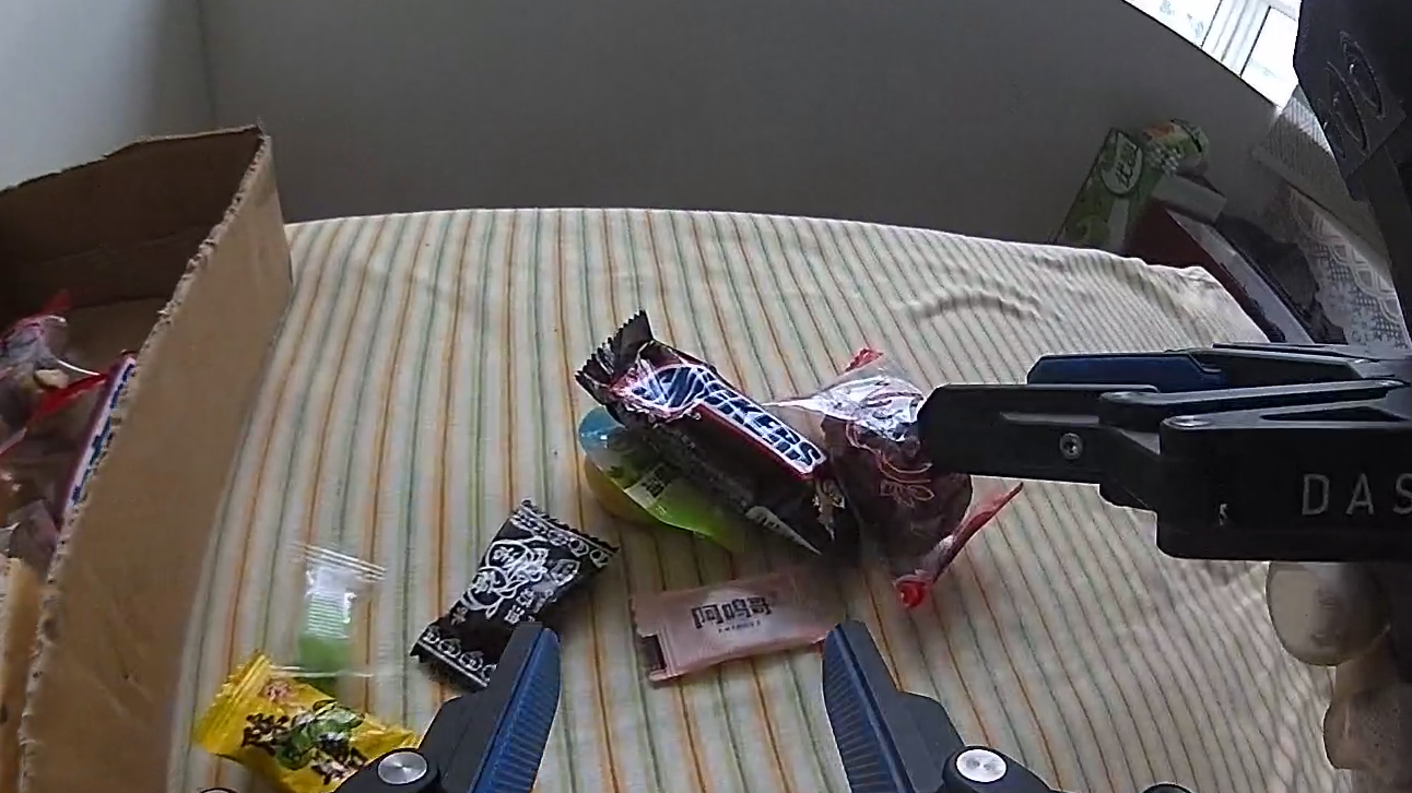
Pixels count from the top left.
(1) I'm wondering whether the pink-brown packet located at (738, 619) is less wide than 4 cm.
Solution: Yes.
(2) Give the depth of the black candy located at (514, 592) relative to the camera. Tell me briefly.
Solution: 14.8 cm, roughly.
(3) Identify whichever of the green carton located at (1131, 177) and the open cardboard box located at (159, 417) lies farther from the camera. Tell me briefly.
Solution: Looks like the green carton.
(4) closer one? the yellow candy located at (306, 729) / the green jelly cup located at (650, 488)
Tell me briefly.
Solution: The yellow candy is nearer the lens.
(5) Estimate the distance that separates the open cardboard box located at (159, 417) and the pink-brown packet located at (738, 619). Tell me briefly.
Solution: My estimate is 14.3 cm.
